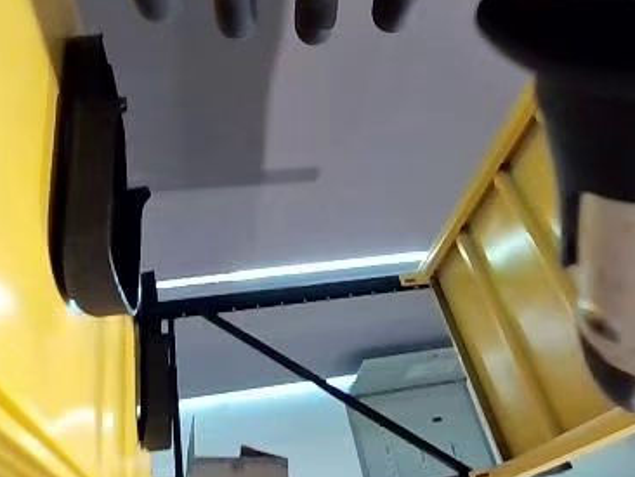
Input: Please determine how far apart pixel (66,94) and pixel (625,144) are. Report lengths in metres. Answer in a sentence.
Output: In the real scene, pixel (66,94) and pixel (625,144) are separated by 0.444 m, point to point.
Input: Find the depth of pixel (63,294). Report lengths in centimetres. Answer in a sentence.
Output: The depth of pixel (63,294) is 39.8 cm.
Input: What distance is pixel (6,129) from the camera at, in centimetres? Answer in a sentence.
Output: Relative to the camera, pixel (6,129) sits at a depth of 28.6 cm.
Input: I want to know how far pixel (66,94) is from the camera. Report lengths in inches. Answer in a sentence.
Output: From the lens, pixel (66,94) is about 16.7 in away.
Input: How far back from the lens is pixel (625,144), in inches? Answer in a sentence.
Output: Along the camera's viewing axis, pixel (625,144) is 2.7 in out.
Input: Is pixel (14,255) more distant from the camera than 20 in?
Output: Nope.
